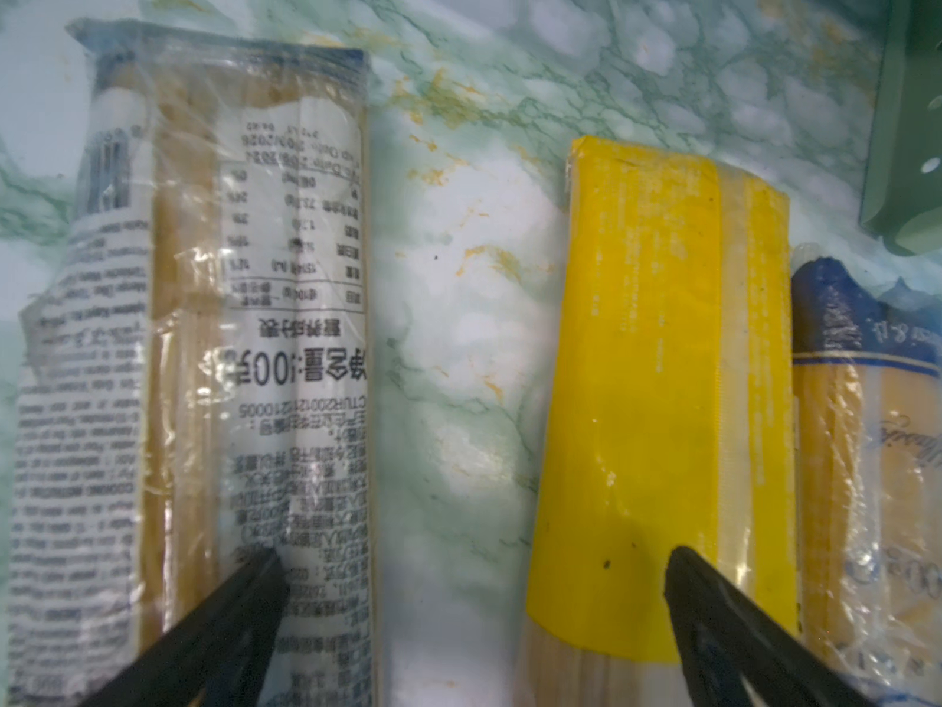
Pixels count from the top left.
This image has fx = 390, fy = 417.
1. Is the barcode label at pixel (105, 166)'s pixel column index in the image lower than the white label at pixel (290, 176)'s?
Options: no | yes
yes
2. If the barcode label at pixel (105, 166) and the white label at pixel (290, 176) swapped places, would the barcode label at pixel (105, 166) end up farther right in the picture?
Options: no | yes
yes
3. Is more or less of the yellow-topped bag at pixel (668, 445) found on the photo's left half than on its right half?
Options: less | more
less
